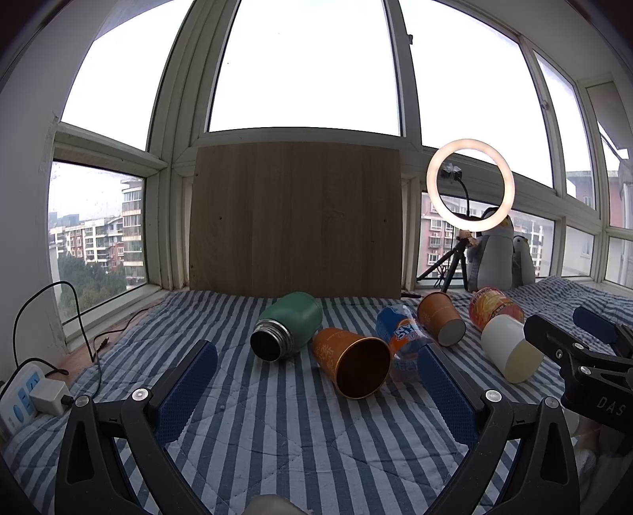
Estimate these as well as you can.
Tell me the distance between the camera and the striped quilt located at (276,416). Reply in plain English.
The depth is 22.5 centimeters.

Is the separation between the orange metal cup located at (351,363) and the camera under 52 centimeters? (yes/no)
yes

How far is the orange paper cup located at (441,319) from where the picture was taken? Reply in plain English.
Depth: 37.1 centimeters.

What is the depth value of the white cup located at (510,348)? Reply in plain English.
Around 23.8 centimeters.

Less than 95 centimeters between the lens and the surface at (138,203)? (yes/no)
yes

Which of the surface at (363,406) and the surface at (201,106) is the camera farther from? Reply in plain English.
The surface at (201,106) is the more distant one.

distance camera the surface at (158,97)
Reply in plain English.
The depth is 53.6 centimeters.

